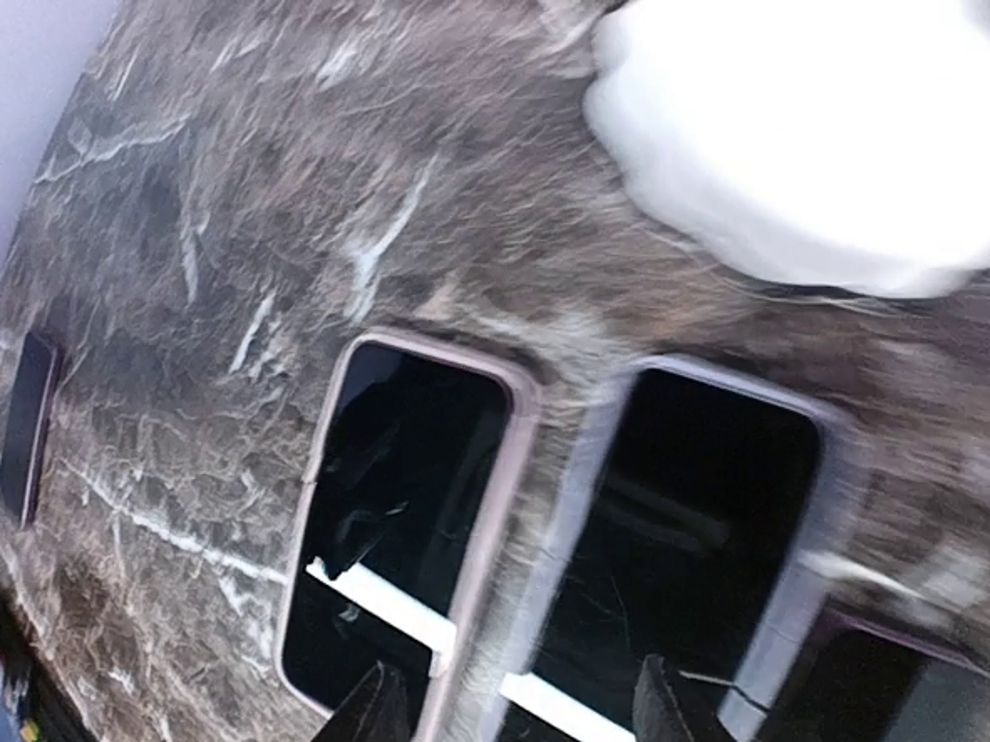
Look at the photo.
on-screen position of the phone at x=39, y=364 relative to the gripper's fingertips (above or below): Above.
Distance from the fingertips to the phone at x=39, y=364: 42.1 cm.
